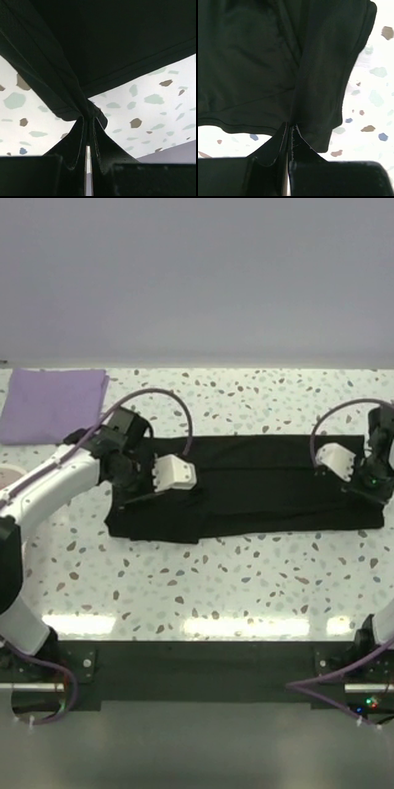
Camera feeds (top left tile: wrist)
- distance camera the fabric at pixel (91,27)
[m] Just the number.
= 0.155
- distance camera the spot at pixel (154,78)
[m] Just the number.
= 0.203
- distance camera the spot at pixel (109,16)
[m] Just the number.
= 0.151
